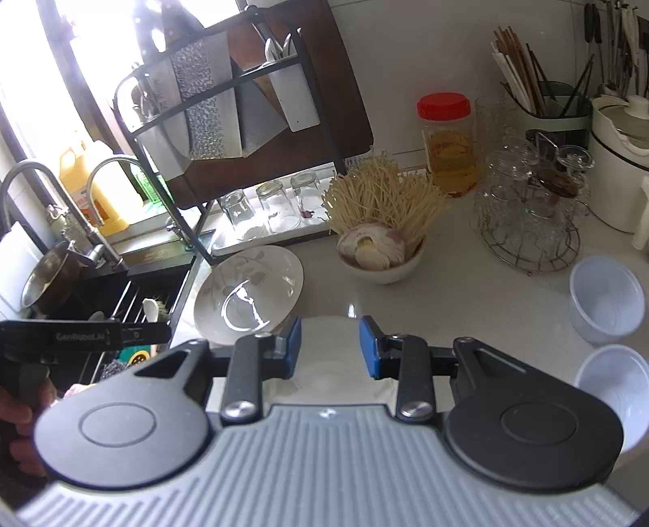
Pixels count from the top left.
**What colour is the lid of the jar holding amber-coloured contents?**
The lid is red.

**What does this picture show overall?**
It shows a kitchen counter beside a sink, with bowls, a plate, glasses, a jar and a drying rack, seen past the two dark jaws of a gripper.

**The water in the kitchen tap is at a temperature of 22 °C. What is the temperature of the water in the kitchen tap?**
The water in the kitchen tap is at 22 °C.

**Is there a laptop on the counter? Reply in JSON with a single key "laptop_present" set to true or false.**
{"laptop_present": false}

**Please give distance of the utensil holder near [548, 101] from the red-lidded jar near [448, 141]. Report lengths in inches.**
8.7in

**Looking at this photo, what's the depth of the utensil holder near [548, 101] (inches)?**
14.9in

